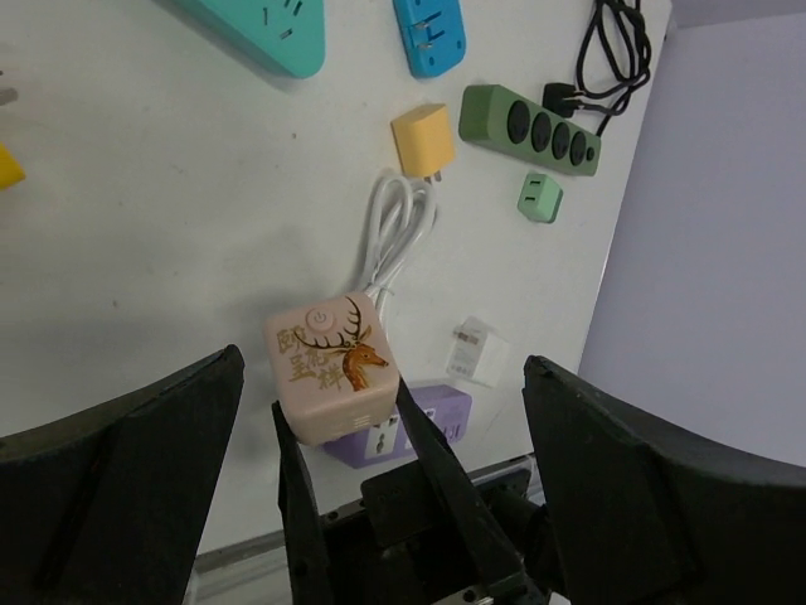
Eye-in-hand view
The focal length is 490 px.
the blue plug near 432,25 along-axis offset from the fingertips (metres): 0.297
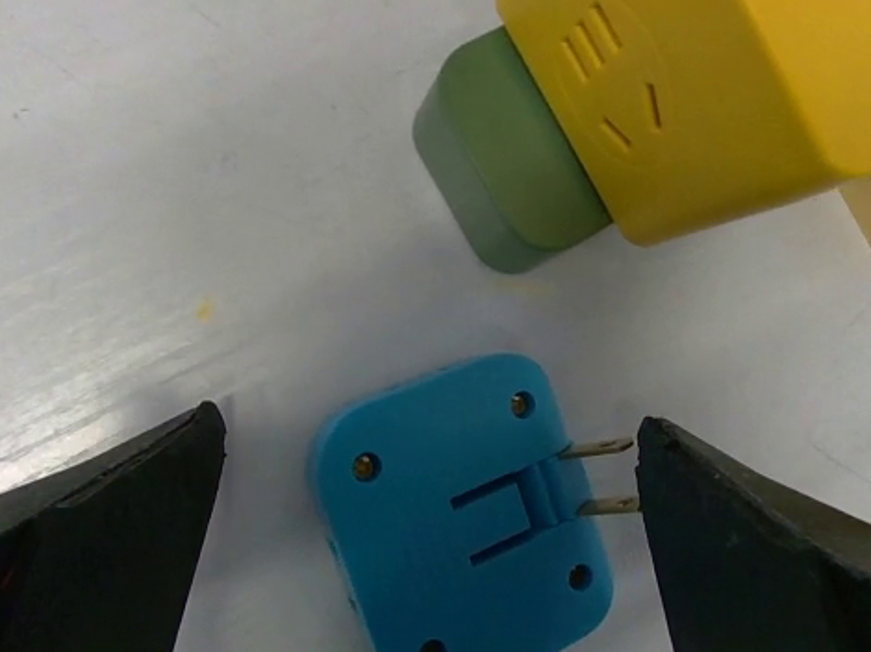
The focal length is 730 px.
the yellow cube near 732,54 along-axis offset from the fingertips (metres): 0.006
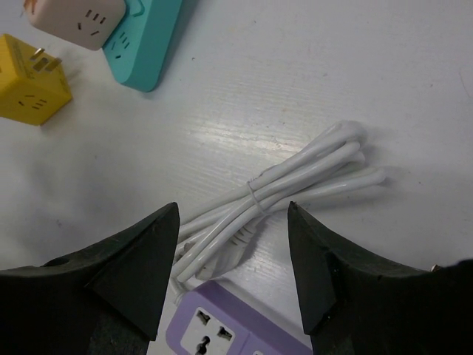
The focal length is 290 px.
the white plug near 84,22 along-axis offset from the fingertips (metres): 0.171
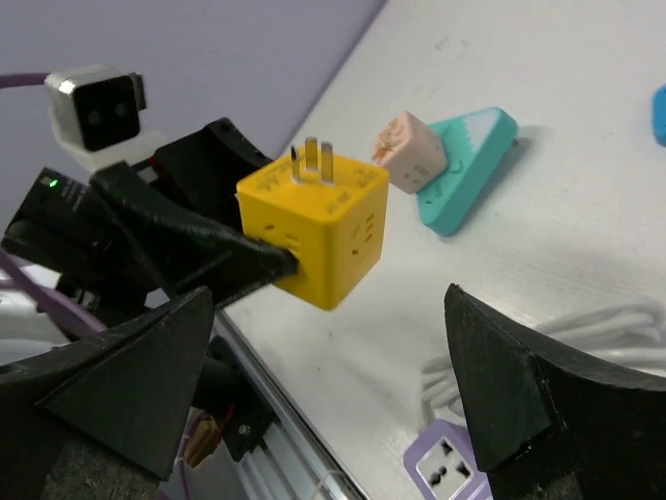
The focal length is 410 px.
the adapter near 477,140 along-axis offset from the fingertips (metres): 0.261
